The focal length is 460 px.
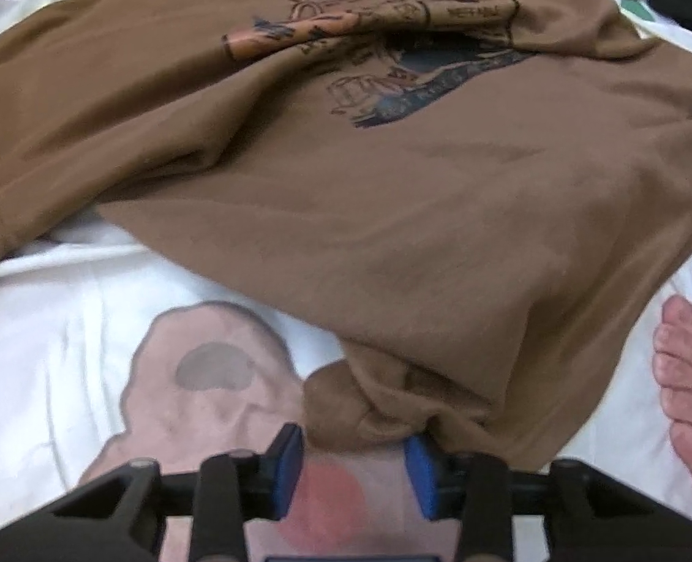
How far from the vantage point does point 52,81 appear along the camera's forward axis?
23.9cm

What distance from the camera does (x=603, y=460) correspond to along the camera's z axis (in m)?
0.175

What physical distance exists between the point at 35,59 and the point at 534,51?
36.2cm

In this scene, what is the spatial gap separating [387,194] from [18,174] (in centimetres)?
20.4

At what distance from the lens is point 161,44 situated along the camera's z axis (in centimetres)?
25.8

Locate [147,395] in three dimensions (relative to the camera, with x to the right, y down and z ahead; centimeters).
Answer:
(-8.3, 4.6, 17.4)

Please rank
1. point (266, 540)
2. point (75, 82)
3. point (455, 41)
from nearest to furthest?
point (266, 540)
point (75, 82)
point (455, 41)

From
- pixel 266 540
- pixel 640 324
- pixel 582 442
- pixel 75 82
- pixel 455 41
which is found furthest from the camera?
pixel 455 41

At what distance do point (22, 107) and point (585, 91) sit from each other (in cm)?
37.6

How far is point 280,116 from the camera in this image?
234 millimetres

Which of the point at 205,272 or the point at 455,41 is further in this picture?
the point at 455,41

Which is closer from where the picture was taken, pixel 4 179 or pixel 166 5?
pixel 4 179

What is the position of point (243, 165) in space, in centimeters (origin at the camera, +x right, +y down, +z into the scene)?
(-5.1, -5.8, 21.9)

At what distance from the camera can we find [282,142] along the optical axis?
227 mm

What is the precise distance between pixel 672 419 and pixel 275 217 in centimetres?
22.1

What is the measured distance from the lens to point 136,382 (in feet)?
0.576

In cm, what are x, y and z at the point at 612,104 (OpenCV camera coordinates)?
(18.2, -12.7, 26.3)

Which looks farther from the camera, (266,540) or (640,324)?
(640,324)

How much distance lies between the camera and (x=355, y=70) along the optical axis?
0.254 m

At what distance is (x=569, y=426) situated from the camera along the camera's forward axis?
173 mm

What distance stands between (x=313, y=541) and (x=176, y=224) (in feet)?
0.474

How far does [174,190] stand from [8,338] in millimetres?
110

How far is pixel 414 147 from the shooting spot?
0.751 feet
